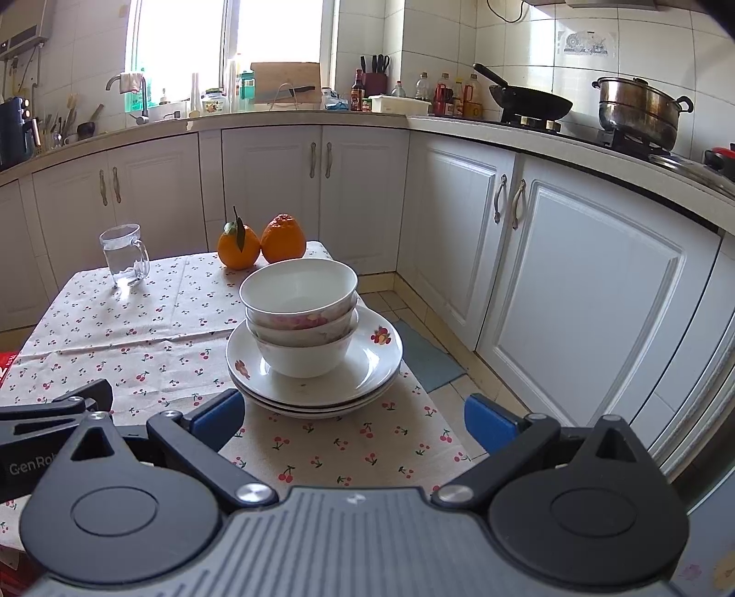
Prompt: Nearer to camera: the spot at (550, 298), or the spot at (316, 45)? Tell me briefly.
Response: The spot at (550, 298) is closest.

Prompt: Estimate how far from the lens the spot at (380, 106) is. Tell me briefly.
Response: I'd estimate 120.5 cm.

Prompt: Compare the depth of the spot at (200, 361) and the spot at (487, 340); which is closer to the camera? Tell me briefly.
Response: It's the spot at (200, 361).

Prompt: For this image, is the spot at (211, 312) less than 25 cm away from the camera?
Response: no

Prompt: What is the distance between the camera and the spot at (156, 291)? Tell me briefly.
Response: 50.2 cm or so.

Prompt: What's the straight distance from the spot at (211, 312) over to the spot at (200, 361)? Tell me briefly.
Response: It comes to 11.1 cm.

